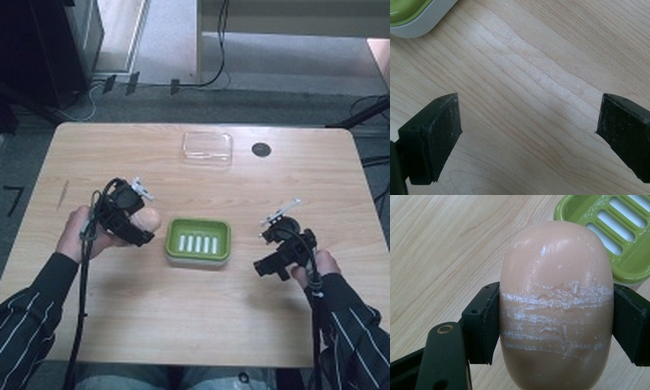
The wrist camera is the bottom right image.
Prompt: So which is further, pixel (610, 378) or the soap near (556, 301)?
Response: pixel (610, 378)

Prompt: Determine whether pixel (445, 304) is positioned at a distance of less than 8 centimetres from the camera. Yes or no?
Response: no

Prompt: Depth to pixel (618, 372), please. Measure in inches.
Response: 6.0 inches

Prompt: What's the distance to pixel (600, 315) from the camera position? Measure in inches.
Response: 2.7 inches

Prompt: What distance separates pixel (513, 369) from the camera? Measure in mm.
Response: 78 millimetres

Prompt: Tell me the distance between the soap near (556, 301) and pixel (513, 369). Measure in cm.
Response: 3.6 centimetres

